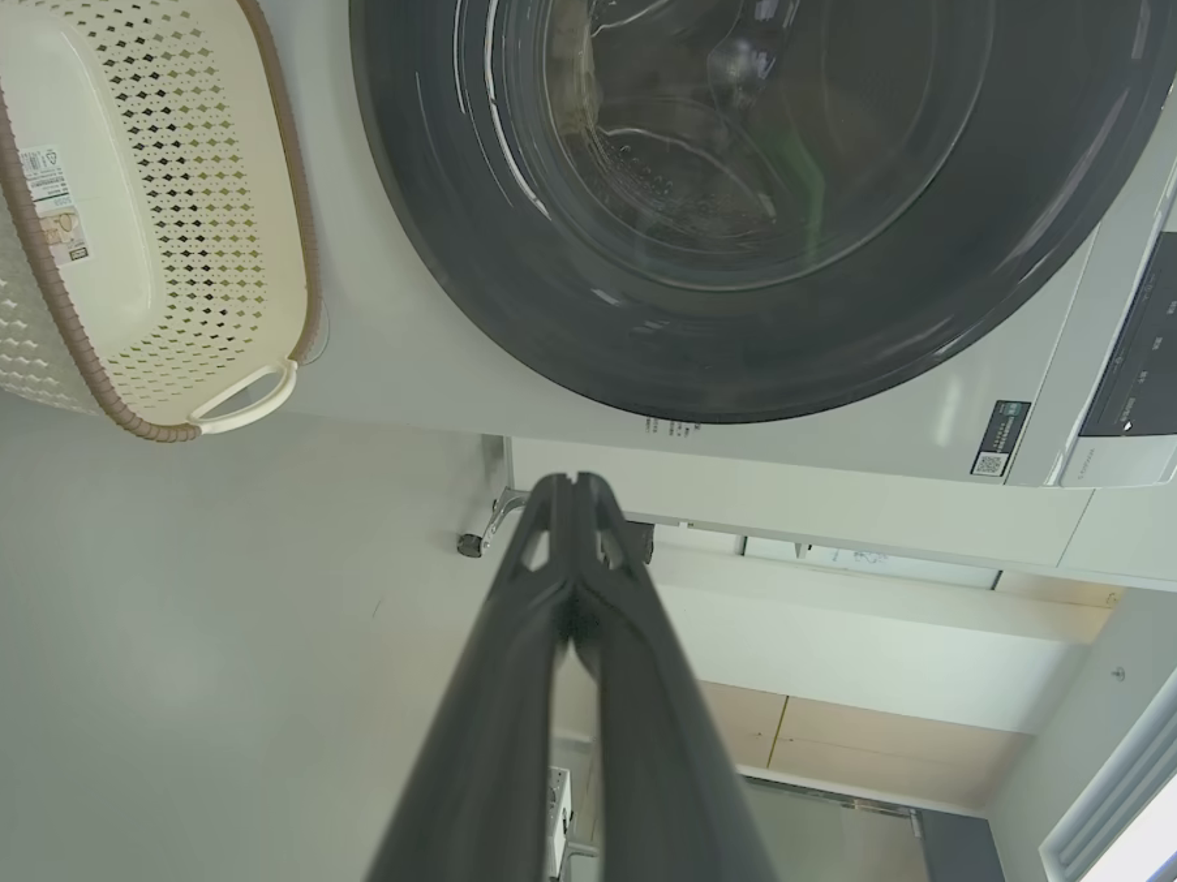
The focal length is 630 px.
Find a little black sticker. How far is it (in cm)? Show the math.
Location: (999, 438)
Endpoints: (987, 476), (1015, 401)
Apparent span = √((1015 − 987)² + (476 − 401)²) = 80 px
True span ≈ 6.1 cm
Distance = focal length × true span ÷ apparent span = 630 × 6.1 ÷ 80 = 48.0 cm
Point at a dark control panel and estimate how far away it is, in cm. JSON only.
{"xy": [1175, 334], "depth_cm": 40.5}
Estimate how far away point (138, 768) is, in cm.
55.6
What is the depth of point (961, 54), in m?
0.384
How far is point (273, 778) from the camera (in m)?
0.770
